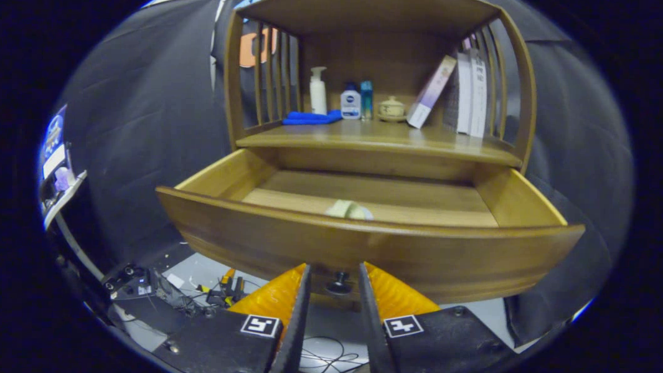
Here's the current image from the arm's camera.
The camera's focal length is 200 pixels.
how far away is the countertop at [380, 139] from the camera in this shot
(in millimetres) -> 315 millimetres
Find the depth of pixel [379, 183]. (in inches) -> 16.6 inches
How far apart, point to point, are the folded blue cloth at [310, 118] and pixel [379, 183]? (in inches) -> 10.5 inches
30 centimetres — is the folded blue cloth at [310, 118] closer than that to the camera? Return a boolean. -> false
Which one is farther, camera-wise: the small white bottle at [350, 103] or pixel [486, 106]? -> the small white bottle at [350, 103]
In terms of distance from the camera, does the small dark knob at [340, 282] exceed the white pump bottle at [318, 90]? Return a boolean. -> false
